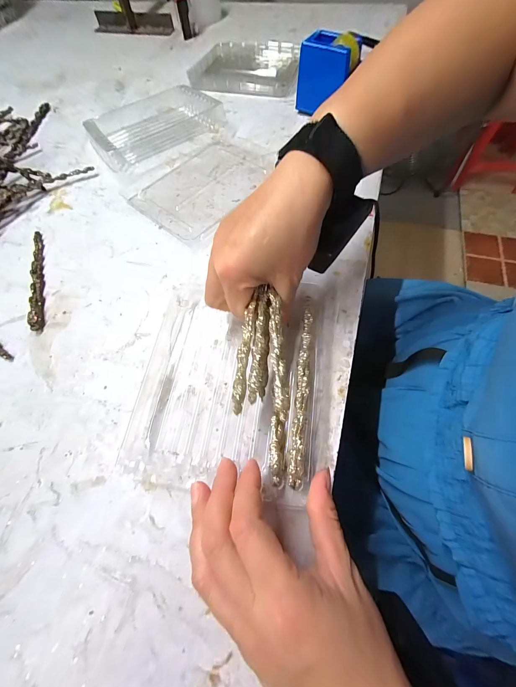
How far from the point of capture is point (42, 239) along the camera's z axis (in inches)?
13.19

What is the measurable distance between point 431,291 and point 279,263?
1.023 feet

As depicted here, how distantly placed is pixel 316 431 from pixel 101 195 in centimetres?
40.6

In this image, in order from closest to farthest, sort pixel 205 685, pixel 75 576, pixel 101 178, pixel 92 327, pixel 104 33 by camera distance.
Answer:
1. pixel 205 685
2. pixel 75 576
3. pixel 92 327
4. pixel 101 178
5. pixel 104 33

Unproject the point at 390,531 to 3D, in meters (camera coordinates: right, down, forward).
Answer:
(0.133, 0.189, 0.271)

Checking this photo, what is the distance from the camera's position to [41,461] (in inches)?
8.63

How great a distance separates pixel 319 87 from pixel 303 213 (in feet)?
1.232

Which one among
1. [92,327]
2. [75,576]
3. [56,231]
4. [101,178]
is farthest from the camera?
[101,178]

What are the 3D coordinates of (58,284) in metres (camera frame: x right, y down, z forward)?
(-0.223, -0.066, 0.302)

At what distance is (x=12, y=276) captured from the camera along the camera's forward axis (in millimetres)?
312

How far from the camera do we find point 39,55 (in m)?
0.603

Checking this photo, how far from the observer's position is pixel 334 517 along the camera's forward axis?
165 mm

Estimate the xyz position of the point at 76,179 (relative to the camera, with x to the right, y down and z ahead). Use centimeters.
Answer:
(-25.7, -23.1, 38.2)

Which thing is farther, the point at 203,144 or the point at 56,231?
the point at 203,144

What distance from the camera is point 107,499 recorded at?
20.4 cm

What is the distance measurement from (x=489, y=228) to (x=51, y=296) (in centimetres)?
167.6

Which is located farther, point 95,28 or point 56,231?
point 95,28

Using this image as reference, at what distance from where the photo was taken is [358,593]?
0.142m

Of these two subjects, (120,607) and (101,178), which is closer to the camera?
(120,607)

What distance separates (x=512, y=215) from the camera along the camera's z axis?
128.1 centimetres

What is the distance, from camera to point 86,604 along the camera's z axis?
0.178m

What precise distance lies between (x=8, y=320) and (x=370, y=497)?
0.426m

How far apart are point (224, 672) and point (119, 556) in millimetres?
94
